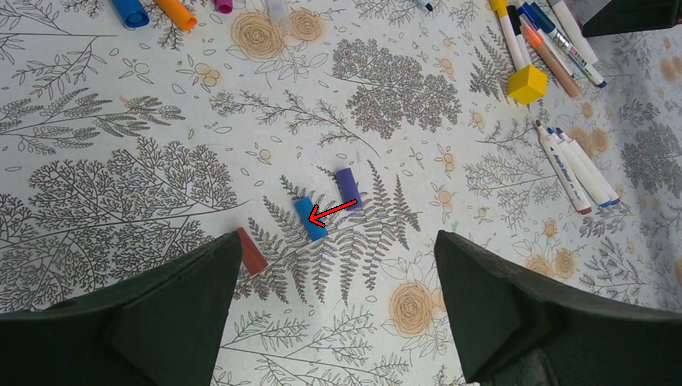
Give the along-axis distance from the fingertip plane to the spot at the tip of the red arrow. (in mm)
60 mm.

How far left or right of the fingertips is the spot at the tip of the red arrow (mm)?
Left: 20 mm.

